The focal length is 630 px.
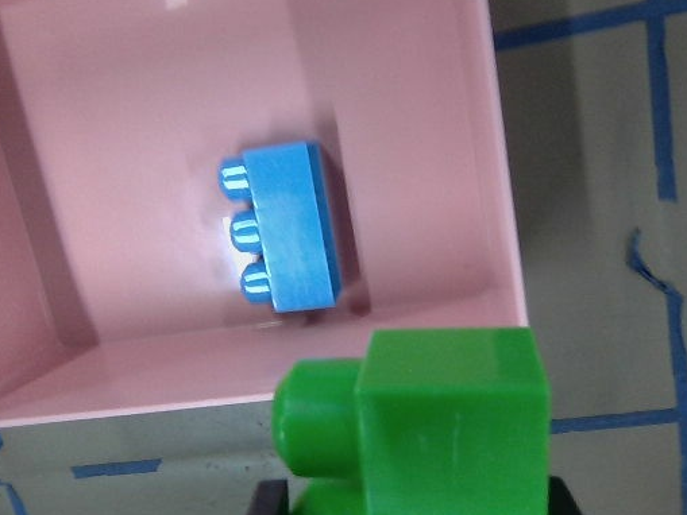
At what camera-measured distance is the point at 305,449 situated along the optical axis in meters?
0.137

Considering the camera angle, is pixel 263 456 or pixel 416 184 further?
pixel 263 456

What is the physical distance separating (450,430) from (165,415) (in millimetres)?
366

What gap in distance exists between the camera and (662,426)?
38.9 centimetres

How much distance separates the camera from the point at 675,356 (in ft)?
1.242

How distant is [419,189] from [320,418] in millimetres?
261

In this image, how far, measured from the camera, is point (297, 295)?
0.373 m

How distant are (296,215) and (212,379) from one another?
104 millimetres

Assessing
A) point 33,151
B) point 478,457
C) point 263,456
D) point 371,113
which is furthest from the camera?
point 263,456

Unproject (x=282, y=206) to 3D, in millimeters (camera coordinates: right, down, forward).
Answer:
(-35, -29, 364)

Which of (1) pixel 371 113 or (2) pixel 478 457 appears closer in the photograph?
(2) pixel 478 457

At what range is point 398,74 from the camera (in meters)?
0.367

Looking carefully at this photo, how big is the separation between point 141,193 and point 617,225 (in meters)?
0.295

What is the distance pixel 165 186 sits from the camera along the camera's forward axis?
40.4 centimetres

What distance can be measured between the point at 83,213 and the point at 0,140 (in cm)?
6.9

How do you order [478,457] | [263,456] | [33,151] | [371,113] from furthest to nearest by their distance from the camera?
1. [263,456]
2. [33,151]
3. [371,113]
4. [478,457]

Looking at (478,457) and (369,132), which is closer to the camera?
(478,457)

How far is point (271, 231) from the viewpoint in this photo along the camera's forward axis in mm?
367

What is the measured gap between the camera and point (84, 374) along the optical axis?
0.392 meters

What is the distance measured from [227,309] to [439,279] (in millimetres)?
141

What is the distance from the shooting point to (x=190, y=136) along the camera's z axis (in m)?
0.394

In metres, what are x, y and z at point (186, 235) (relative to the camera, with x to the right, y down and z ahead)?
(-0.101, -0.014, 0.409)

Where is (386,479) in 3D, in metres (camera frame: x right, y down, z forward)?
(0.009, 0.045, 0.126)
